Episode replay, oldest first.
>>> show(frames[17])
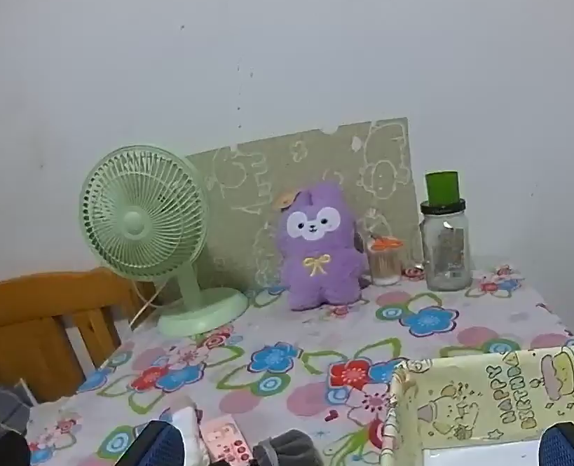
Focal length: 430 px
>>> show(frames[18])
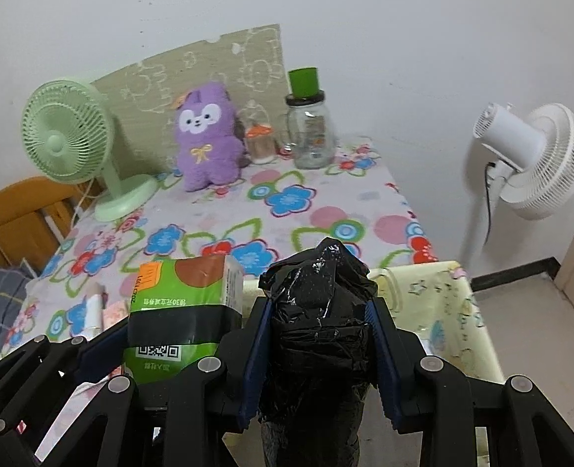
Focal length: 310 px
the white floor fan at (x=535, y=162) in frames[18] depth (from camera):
47.4 cm.
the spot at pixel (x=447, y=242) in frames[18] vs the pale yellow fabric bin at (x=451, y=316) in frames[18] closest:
The pale yellow fabric bin at (x=451, y=316) in frames[18].
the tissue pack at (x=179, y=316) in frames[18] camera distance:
12.5 cm.
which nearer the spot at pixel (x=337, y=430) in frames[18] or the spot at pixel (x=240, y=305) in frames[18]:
The spot at pixel (x=337, y=430) in frames[18].
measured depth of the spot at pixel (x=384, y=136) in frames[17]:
75.3 cm.
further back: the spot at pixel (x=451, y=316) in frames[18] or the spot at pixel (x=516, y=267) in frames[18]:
The spot at pixel (x=516, y=267) in frames[18].
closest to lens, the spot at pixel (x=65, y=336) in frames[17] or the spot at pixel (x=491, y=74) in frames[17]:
The spot at pixel (x=491, y=74) in frames[17].
